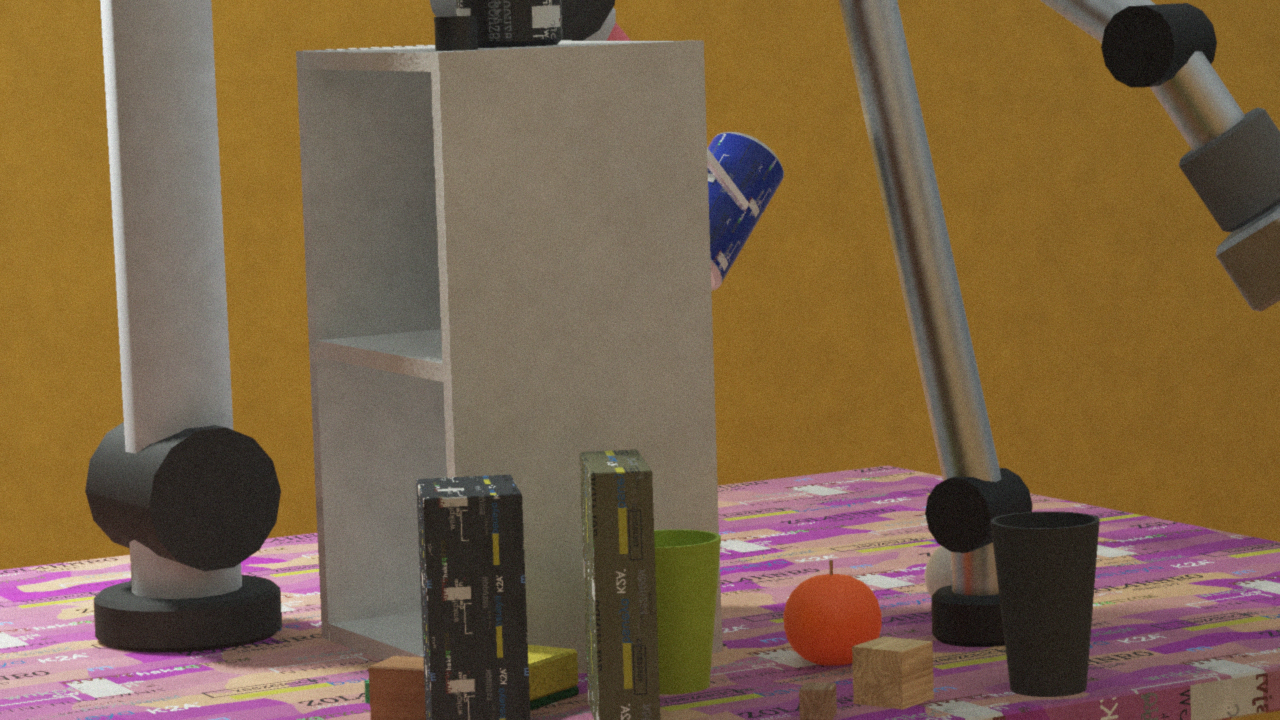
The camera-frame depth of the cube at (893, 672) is 2.25 meters.
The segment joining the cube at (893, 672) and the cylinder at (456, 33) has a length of 0.53 meters.
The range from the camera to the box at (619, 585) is 2.19 meters.
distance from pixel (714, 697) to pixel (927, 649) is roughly 0.15 meters
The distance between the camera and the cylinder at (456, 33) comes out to 2.37 meters.
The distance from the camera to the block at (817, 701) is 2.22 meters.
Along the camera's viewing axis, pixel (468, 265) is 2.33 meters out.
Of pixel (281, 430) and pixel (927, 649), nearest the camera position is pixel (927, 649).
